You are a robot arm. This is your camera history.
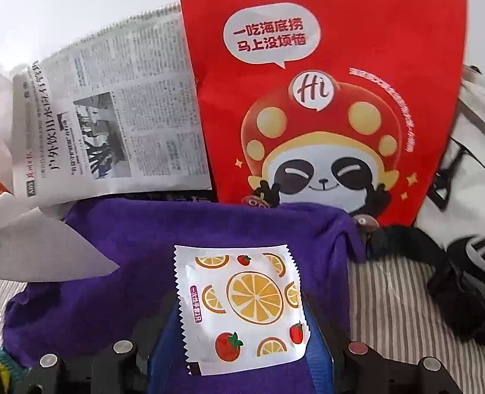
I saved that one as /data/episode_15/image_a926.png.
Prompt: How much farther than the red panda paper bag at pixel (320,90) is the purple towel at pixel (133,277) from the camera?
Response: 0.055 meters

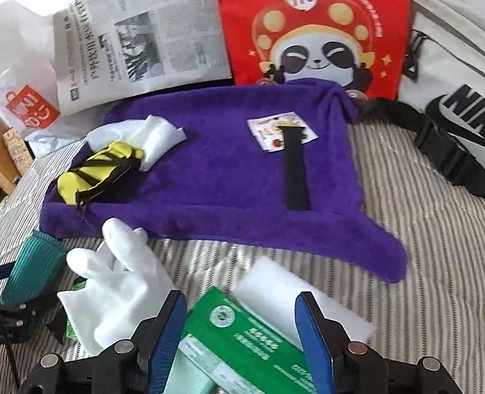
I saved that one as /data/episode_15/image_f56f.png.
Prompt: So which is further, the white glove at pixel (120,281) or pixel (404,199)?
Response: pixel (404,199)

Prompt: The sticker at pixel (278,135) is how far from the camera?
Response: 0.291 meters

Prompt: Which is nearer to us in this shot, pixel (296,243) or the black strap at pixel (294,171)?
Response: pixel (296,243)

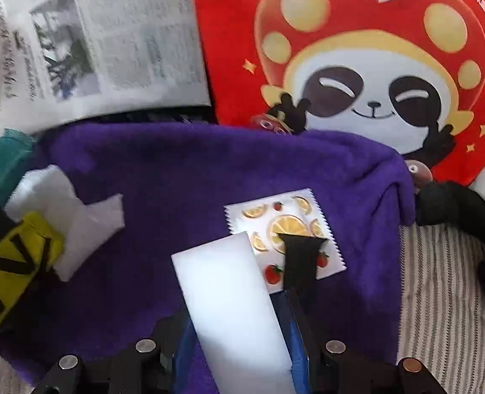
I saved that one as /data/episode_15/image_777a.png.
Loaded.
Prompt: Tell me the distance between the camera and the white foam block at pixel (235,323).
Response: 0.078 meters

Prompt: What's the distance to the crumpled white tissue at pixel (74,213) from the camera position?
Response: 0.168 meters

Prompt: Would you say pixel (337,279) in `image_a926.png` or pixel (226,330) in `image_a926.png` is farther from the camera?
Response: pixel (337,279) in `image_a926.png`

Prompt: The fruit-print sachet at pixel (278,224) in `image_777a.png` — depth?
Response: 0.168 meters

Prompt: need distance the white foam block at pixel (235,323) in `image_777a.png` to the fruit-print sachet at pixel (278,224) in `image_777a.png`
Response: 0.097 meters

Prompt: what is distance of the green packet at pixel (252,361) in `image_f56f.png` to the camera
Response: 0.145 meters

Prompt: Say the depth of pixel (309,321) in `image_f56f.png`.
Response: 0.087 meters

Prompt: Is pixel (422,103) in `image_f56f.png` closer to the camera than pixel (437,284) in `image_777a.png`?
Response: no

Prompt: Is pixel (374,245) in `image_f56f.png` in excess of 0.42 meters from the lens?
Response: no

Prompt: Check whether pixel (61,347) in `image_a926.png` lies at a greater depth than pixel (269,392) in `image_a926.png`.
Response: yes

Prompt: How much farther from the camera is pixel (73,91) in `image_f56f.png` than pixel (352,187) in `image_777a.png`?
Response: 0.142 meters

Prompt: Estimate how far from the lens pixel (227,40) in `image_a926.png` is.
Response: 0.182 meters

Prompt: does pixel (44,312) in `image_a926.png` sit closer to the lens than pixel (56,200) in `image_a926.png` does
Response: yes

